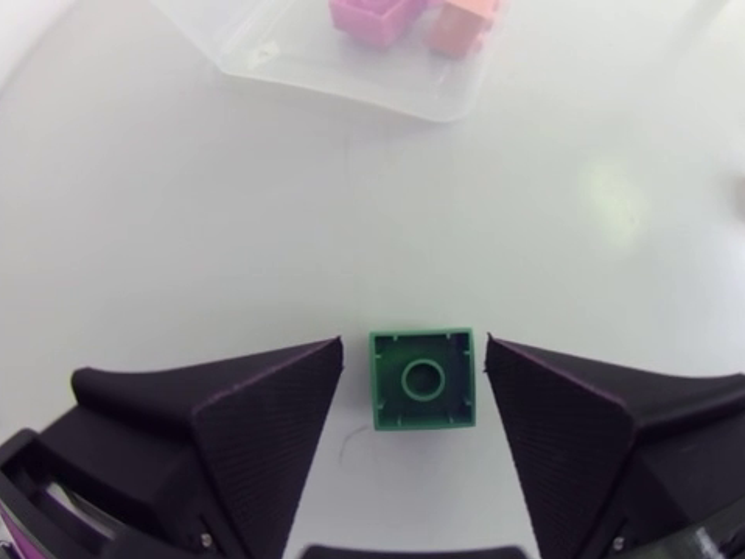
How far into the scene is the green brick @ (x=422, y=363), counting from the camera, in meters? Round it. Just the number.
0.10
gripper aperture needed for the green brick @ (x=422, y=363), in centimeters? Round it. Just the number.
3
